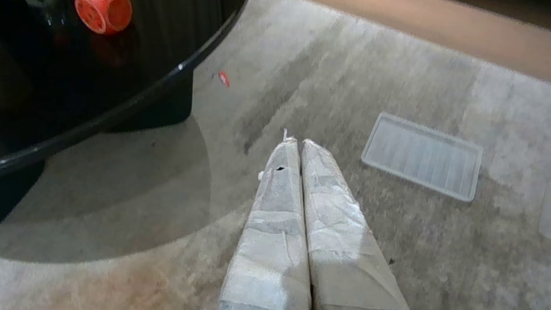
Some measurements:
Question: What's the camera depth reading for point (490, 215)? Round it.
Answer: I'd say 87 cm.

Question: Measure point (349, 7) to point (385, 0), straight line. Round it.
Answer: Best guess: 15 cm.

Question: Checking: how far is point (349, 7) from my camera right now? Round it.
Answer: Approximately 139 cm.

Question: Which sits further from the lens, point (385, 0) or point (296, 120)?
Answer: My answer is point (385, 0).

